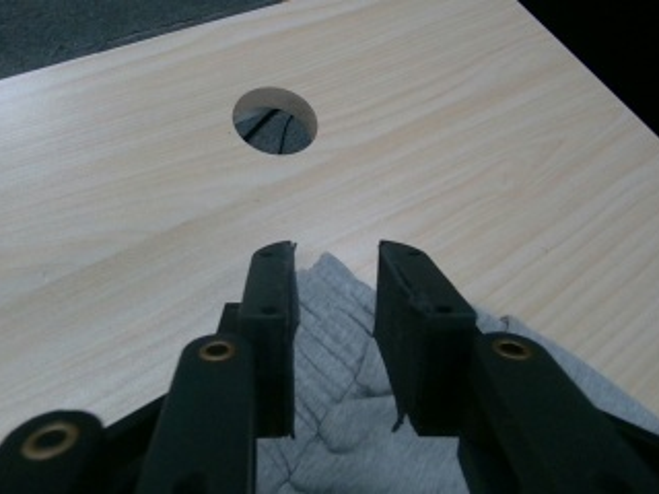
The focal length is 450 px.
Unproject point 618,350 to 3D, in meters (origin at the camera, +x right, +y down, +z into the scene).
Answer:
(0.161, 0.058, 0.259)

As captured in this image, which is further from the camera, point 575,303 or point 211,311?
point 575,303

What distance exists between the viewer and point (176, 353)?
195 mm

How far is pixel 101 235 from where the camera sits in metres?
0.207

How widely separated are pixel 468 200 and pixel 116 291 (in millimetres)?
203

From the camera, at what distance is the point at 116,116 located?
0.237 m

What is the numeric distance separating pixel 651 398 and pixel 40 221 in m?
0.328

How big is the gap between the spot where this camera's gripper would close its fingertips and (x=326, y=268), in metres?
0.098

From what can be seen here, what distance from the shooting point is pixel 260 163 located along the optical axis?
0.248 metres

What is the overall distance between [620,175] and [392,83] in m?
0.172

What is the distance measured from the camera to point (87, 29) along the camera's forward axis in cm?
112.0

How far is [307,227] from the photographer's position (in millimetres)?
239

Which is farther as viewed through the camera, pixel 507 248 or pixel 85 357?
pixel 507 248

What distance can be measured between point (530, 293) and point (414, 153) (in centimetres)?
10.6

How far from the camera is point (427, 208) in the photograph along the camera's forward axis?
265 mm

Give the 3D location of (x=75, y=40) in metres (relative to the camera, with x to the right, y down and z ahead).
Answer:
(-0.651, -0.530, 1.096)

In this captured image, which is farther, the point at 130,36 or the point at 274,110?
the point at 130,36

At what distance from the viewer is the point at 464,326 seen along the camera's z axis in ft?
0.233

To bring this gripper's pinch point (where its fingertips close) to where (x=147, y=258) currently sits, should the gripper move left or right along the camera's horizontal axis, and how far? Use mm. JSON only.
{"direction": "left", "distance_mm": 90}

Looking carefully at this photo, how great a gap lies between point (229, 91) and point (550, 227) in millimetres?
213

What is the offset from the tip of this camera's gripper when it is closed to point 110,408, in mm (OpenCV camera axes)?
(-93, 59, 64)

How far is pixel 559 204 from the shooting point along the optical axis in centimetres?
29.4

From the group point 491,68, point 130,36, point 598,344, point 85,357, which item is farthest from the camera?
point 130,36

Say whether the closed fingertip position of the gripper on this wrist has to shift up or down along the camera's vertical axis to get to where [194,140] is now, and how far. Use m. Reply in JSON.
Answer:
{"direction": "up", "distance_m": 0.066}

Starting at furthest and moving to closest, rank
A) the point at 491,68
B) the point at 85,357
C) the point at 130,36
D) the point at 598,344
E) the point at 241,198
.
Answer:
the point at 130,36 > the point at 491,68 > the point at 598,344 > the point at 241,198 > the point at 85,357

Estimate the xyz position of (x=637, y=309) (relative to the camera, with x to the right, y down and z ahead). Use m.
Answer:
(0.181, 0.037, 0.275)

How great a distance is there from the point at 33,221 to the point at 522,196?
0.275 metres
